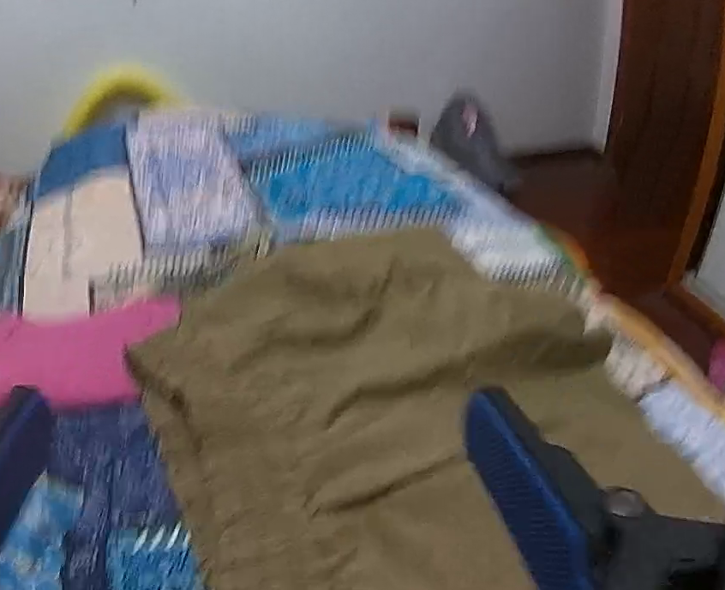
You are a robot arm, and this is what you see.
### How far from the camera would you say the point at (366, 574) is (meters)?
approx. 0.234 meters

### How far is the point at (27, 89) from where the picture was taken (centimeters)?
approx. 127.4 centimeters

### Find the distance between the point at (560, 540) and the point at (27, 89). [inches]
approx. 67.5 inches

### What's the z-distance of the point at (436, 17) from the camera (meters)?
approx. 1.728 meters

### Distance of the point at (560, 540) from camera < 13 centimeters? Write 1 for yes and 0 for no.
1

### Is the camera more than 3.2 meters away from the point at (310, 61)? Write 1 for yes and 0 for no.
0

